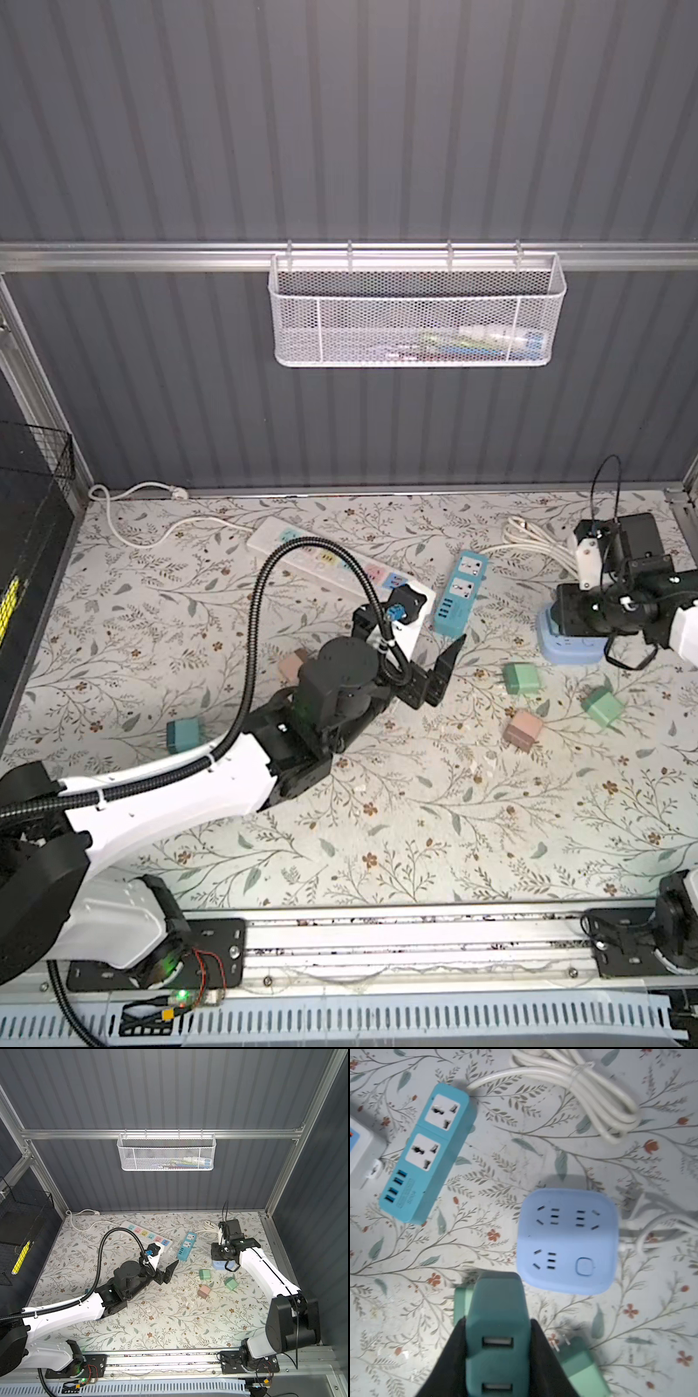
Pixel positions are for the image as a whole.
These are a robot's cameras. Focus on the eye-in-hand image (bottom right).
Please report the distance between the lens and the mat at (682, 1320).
The camera is 20.0 cm from the mat at (682, 1320).
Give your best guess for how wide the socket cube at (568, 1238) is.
Roughly 9.8 cm.
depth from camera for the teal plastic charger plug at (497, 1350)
Approximately 7.5 cm.
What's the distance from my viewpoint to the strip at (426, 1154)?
22.7 cm or so.
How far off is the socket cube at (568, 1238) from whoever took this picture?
I'd say 19.6 cm.
